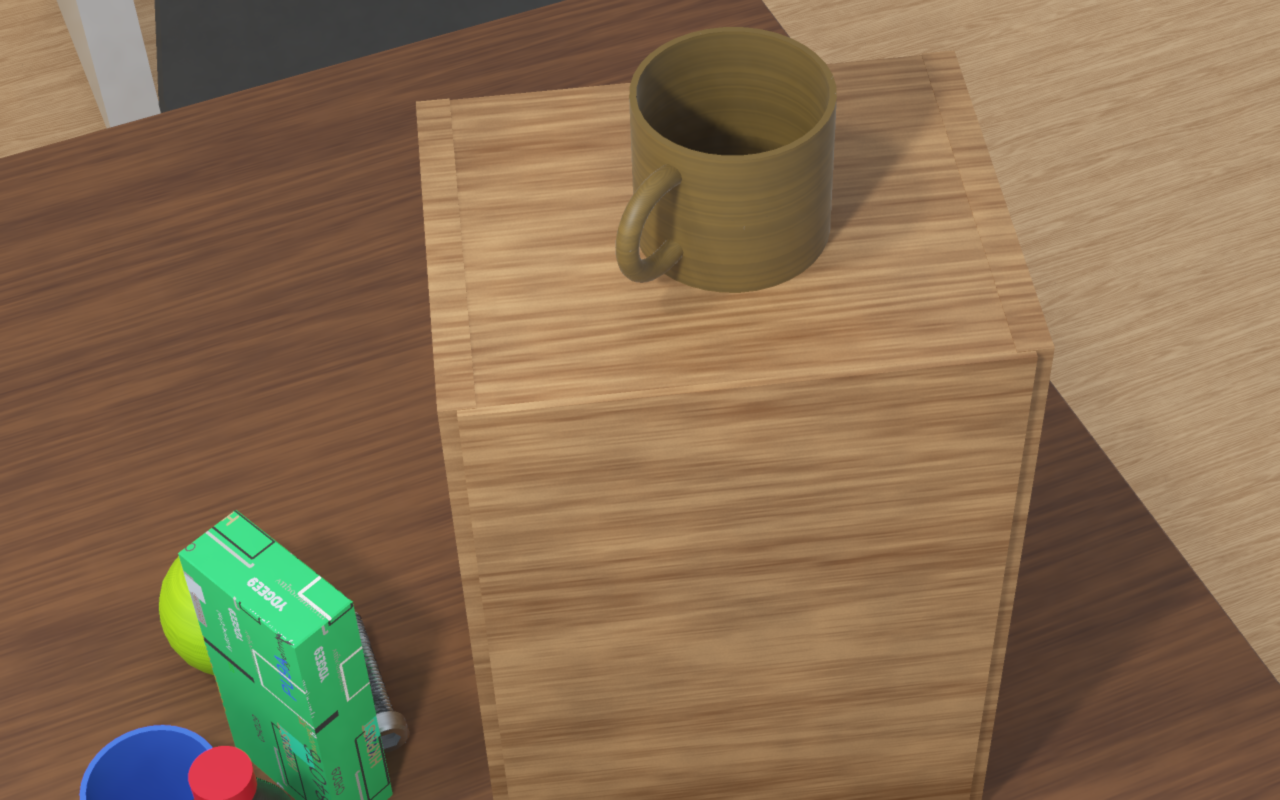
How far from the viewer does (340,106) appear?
1602 mm

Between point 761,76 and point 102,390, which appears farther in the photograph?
point 102,390

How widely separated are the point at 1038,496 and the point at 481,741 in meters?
0.374

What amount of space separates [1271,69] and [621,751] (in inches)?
76.59

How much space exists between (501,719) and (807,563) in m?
0.178

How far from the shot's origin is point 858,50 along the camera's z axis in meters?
2.812

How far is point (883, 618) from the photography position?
103.9 centimetres

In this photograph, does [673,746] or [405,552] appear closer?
[673,746]

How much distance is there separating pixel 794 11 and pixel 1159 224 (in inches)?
23.20

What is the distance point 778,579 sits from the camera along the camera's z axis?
3.305 ft

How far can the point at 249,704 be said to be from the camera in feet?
3.803

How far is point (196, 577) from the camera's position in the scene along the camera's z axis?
1097mm

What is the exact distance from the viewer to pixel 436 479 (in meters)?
1.356

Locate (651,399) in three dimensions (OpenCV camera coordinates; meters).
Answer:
(0.005, 0.000, 0.907)

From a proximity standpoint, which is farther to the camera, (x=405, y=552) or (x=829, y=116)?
(x=405, y=552)

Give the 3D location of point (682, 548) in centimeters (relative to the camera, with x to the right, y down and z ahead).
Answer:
(1.9, 6.7, 98.2)

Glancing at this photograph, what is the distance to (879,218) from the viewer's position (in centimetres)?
97.5

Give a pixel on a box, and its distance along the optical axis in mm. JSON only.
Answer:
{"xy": [286, 664], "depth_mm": 1077}
